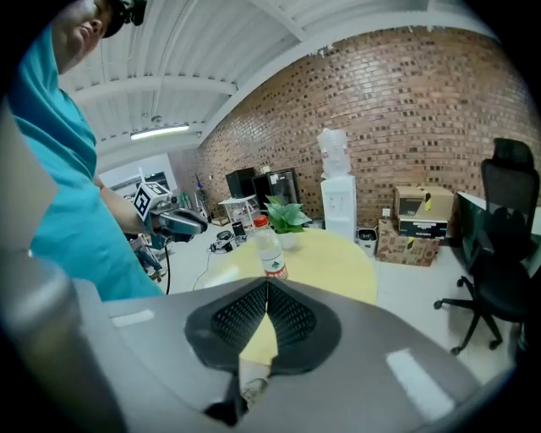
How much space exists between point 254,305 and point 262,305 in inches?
0.53

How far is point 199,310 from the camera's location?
0.052 metres

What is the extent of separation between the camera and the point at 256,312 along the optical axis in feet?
0.281

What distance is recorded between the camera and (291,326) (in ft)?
0.223

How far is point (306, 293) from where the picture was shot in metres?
0.076

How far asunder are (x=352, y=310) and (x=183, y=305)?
93 mm

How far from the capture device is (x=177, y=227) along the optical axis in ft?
0.706

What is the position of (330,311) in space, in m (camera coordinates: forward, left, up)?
(0.056, -0.033, -0.056)

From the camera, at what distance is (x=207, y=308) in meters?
0.056

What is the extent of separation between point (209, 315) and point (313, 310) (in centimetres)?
5.5

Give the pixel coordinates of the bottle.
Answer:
(269, 251)

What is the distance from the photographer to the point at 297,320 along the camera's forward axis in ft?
0.212

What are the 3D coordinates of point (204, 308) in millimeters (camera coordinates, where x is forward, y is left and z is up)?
(56, 36, -54)

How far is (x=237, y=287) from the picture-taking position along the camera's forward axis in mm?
86
